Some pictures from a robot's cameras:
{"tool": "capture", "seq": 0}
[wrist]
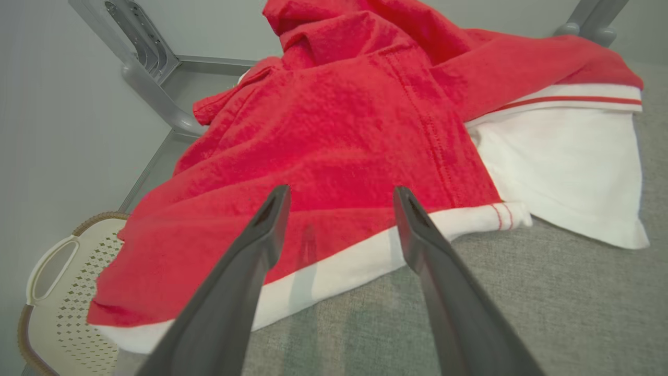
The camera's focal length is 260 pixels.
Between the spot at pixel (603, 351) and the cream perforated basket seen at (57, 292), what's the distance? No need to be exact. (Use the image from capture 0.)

67 cm

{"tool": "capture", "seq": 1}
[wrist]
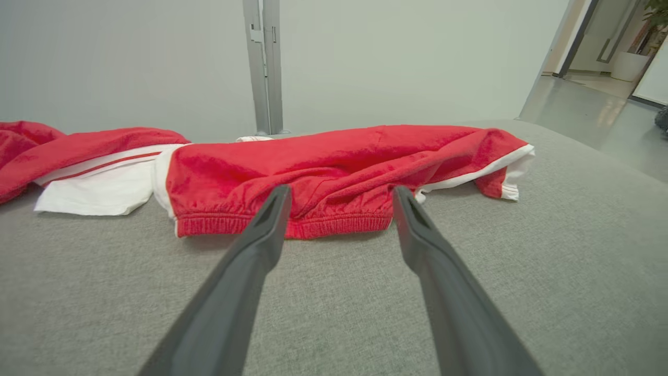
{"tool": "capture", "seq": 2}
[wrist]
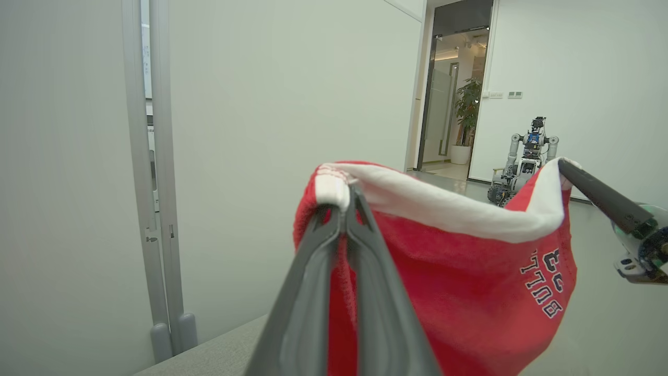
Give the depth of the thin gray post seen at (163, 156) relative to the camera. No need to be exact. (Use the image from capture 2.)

58 cm

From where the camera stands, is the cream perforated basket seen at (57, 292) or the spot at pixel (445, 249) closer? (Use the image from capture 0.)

the spot at pixel (445, 249)

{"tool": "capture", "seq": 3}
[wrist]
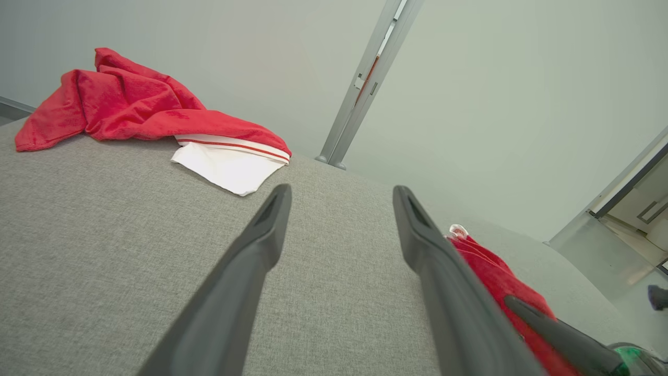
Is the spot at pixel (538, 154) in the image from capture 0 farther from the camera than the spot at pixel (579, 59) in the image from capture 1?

nope

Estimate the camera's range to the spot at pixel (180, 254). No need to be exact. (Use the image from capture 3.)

21 cm

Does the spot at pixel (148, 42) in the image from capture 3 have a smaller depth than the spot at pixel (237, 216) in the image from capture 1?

nope

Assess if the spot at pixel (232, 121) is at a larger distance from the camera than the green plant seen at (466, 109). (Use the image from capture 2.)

nope

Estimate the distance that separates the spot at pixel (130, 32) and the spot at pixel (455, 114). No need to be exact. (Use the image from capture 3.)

88 cm

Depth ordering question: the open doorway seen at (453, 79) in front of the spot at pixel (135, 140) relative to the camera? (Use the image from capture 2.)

nope

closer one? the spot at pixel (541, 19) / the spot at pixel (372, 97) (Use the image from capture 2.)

the spot at pixel (372, 97)

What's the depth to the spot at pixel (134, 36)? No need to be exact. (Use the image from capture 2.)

50 cm

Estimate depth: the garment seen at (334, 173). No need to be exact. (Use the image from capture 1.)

26 cm

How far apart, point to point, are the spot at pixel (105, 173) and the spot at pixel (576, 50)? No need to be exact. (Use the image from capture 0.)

66 cm

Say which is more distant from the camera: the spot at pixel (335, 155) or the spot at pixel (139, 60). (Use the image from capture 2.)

the spot at pixel (335, 155)

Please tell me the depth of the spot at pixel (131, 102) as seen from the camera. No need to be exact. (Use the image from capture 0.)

47 cm

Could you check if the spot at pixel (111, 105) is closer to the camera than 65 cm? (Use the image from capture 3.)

yep

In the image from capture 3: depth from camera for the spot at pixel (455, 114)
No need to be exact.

74 cm

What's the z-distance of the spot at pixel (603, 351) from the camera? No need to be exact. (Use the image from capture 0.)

12 cm

